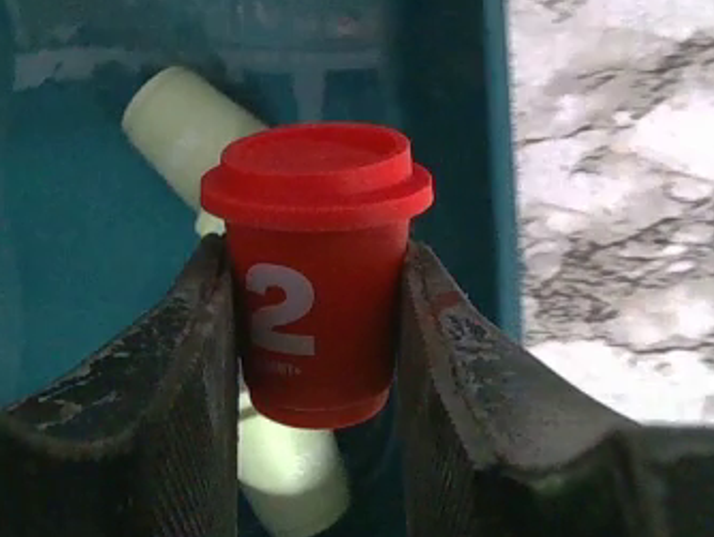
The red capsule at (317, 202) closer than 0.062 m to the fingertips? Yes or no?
yes
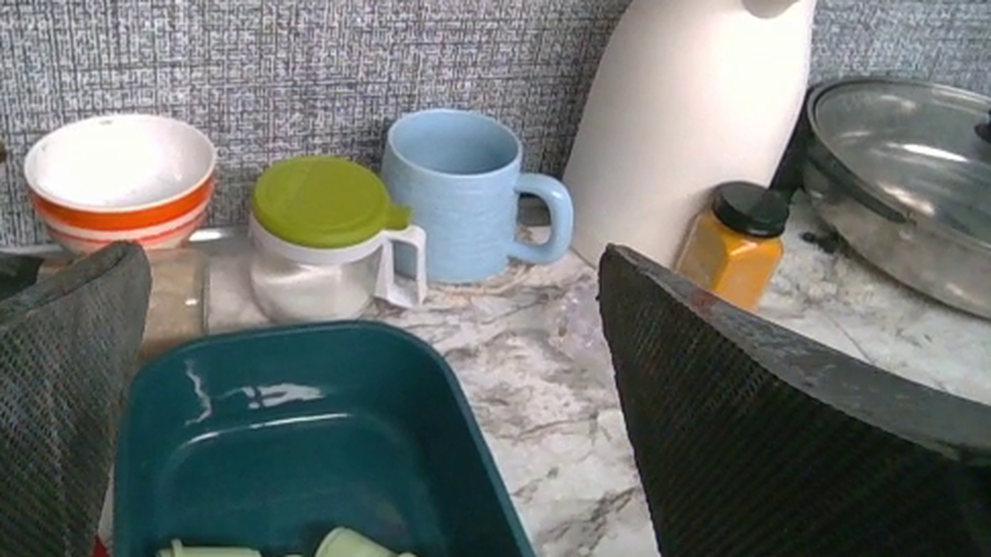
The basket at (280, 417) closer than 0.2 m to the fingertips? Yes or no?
no
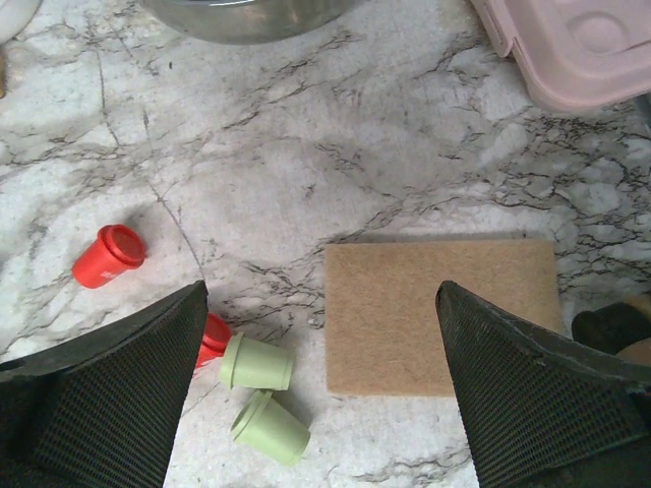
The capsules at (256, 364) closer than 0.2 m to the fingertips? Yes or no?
yes
